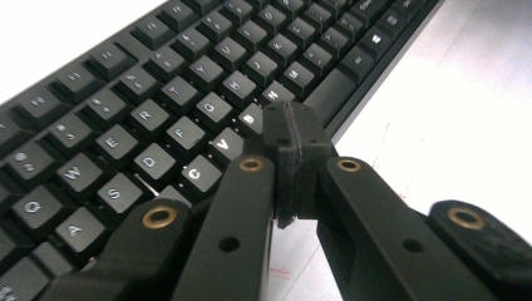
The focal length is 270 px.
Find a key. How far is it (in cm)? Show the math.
Location: (156, 166)
Edges: (142, 152), (169, 179)
Size in pixels = sqrt((169 - 142)^2 + (179 - 152)^2) = 38 px
Real size: about 1.7 cm
Depth = focal length * real size / size in pixels = 270 * 1.7 / 38 = 12.1 cm
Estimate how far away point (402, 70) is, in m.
0.188
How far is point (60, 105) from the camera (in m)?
0.125
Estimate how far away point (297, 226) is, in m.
0.136
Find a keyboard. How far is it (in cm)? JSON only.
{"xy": [124, 132], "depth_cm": 12.3}
